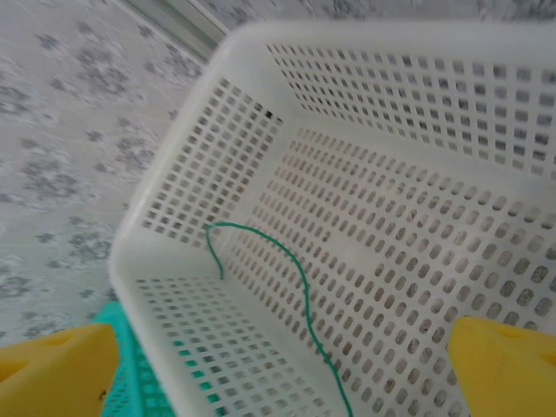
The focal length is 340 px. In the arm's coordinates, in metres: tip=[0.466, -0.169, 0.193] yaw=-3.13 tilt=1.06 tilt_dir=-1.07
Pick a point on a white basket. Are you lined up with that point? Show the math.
White basket: pixel (174, 174)
Spot straight below the gripper: (456, 349)
Error right in the image: about -0.197 m
Error up in the image: about 0.164 m
Image right, in the arm's axes = (cos(yaw), sin(yaw)) = (cos(-3.13), sin(-3.13)) = (-1.000, -0.012)
Image up, in the arm's axes = (-sin(yaw), cos(yaw)) = (0.012, -1.000)
Move = error right * image right + error up * image up = -0.197 * (-1.000, -0.012) + 0.164 * (0.012, -1.000) = (0.199, -0.162) m
Goal = tip + move = (0.466, -0.169) + (0.199, -0.162) = (0.665, -0.331) m
Length of the move = sqrt(0.199^2 + (-0.162)^2) = 0.257 m
Lined up (within 0.02 m)? 0.257 >= 0.02, so no
